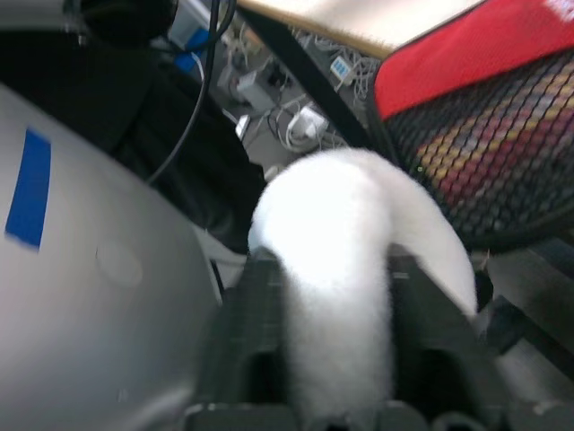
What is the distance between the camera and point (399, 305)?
0.066 metres

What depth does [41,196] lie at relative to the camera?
0.135m

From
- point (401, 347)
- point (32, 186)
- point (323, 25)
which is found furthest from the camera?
point (323, 25)

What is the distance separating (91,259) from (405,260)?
0.110 meters

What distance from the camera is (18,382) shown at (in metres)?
0.096

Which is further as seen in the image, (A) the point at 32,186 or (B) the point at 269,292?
(A) the point at 32,186

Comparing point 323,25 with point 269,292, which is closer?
point 269,292

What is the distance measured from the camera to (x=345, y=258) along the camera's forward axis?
0.070 meters

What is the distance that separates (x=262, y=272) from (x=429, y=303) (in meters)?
0.032

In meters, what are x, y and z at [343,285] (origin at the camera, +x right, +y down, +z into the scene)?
(0.011, 0.013, 0.068)

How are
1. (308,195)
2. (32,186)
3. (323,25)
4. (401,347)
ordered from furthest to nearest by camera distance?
1. (323,25)
2. (32,186)
3. (308,195)
4. (401,347)

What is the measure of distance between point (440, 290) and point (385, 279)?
11 millimetres

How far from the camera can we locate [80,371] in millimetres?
105

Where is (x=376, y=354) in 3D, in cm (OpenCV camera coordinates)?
(1.7, 2.5, 6.5)

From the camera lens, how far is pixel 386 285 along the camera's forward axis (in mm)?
70

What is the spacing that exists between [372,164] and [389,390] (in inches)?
2.27

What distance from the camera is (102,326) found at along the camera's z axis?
0.376 ft

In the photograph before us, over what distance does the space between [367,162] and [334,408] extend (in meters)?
0.061

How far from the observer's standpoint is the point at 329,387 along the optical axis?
0.064 metres

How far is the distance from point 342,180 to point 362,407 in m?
0.048

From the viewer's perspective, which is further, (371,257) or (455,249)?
(455,249)

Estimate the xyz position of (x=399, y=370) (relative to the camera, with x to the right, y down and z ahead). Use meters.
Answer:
(0.021, 0.027, 0.062)

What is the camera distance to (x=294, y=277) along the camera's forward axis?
71mm
